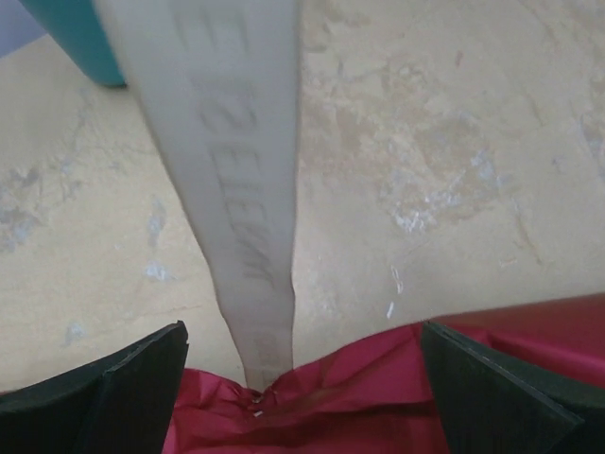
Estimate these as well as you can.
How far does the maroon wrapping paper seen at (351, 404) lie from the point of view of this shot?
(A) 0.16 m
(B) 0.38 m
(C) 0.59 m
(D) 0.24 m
A

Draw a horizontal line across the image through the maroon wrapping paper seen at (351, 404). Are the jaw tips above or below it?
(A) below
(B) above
B

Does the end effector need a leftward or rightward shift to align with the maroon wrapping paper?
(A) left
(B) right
B

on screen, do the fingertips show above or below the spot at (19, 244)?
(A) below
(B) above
A

